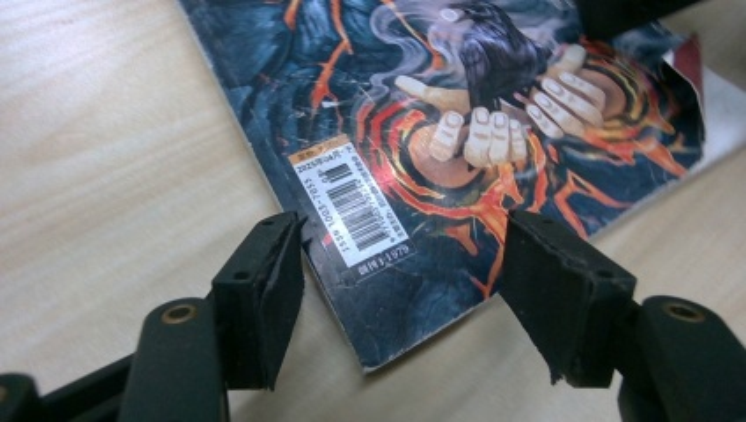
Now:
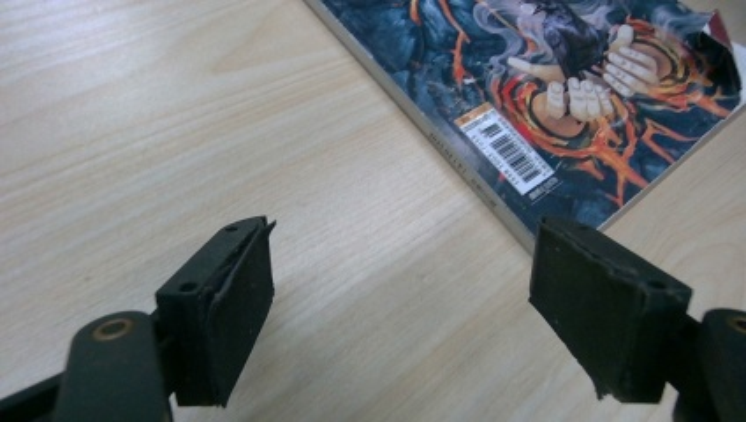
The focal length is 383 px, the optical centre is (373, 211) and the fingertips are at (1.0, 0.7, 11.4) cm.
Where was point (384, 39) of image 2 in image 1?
[236, 45]
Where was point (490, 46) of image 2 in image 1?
[377, 60]
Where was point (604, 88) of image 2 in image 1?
[522, 125]
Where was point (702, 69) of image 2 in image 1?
[666, 109]
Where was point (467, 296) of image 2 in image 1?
out of view
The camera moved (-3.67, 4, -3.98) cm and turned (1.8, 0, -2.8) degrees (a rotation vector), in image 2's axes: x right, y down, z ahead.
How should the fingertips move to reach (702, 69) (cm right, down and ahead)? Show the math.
Match in image 1: (666, 109)
Lens distortion: small
With the camera's turn undone = (666, 109) rotated by (-1.8, 0, 2.8) degrees = (668, 136)
Parallax in y = 136 - 69 = 67 px
Pixels from centre = 136 - 211 = -75 px
Depth = (focal length × move down - pixels from centre × move ahead) / parallax = (383 × 4 - (-75) × (-3.98)) / 67 = (1532 - 298.5) / 67 = 1233.5 / 67 = 18.4 cm
Right of the camera ≈ 16.0 cm
Down from the camera ≈ -6.9 cm
From the fingertips = (right, down, depth) - fingertips = (16.0, -6.9, 18.4) - (1.0, 0.7, 11.4) = (15.0, -7.6, 7.0) cm
Between the fingers? no
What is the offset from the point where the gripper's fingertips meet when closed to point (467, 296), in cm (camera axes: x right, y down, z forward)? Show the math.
Match in image 1: out of view, so can't triangulate
Depth by eye ≈ 12.9 cm
Right of the camera = (x - centre x) × depth / focal length = (467 - 373) × 12.9 / 383 = 3.2 cm
Down from the camera = (y - centre y) × depth / focal length = (296 - 211) × 12.9 / 383 = 2.9 cm
From the fingertips = (right, down, depth) - fingertips = (3.2, 2.9, 12.9) - (1.0, 0.7, 11.4) = (2.2, 2.2, 1.5) cm
Between the fingers? no
